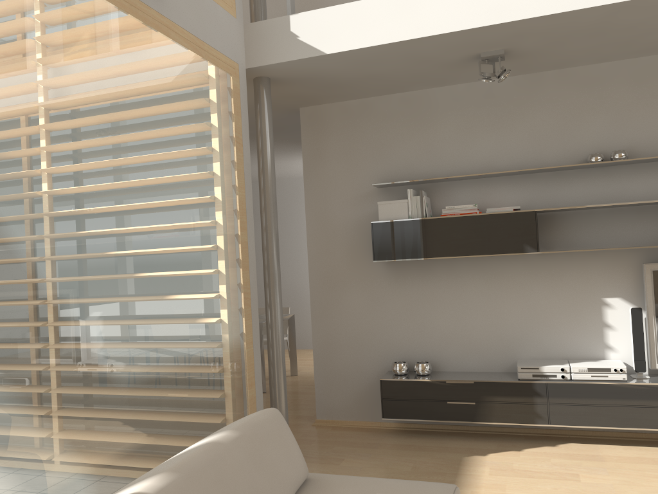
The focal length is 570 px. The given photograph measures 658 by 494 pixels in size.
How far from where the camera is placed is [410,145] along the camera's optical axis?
4578 mm

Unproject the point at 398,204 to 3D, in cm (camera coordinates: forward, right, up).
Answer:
(432, 53, 32)

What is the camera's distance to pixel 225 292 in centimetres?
341

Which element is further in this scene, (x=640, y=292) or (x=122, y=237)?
(x=640, y=292)

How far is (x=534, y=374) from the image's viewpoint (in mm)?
4021

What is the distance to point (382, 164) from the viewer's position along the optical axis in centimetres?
465

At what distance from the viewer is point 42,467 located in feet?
6.79

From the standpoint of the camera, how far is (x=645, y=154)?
13.2 feet

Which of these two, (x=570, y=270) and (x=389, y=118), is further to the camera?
(x=389, y=118)

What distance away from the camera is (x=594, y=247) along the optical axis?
4.14 meters

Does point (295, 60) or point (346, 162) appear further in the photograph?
point (346, 162)

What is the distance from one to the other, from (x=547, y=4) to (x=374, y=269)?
7.53 feet

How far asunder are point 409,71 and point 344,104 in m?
0.82

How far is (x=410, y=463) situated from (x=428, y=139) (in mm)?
2425

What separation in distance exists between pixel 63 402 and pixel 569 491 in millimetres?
2729

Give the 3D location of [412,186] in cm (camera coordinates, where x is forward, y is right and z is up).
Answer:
(457, 67, 49)

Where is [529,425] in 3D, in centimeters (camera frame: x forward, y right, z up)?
(400, 141, -125)

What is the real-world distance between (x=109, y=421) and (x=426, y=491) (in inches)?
52.9

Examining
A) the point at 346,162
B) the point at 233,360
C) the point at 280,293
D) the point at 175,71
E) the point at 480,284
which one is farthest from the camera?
the point at 346,162

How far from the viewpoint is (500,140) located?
4351 mm

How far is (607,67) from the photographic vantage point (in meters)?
4.11

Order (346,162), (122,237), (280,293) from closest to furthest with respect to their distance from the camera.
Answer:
(122,237) < (280,293) < (346,162)

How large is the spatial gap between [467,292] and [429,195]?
2.68 ft
